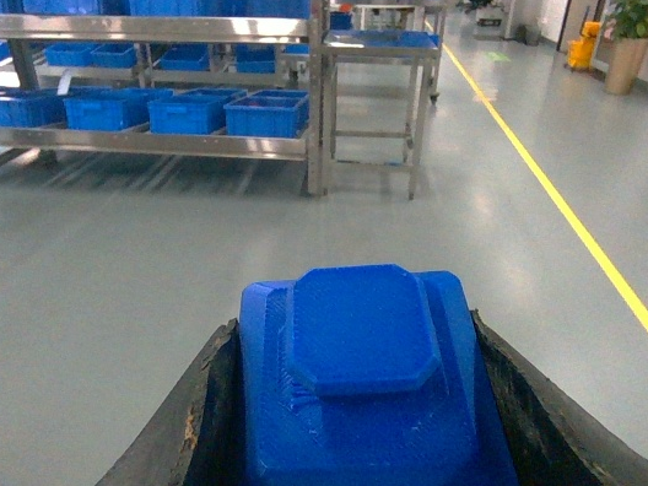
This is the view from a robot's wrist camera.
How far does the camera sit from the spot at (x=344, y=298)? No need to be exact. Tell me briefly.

About 3 inches from the camera.

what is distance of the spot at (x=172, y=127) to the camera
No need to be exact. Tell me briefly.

The camera is 93 inches from the spot at (x=172, y=127).

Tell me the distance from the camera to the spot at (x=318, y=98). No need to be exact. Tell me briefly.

Depth: 91 inches.

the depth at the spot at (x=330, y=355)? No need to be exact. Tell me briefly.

3 inches, roughly.

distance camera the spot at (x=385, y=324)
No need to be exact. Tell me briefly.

Somewhere near 3 inches.

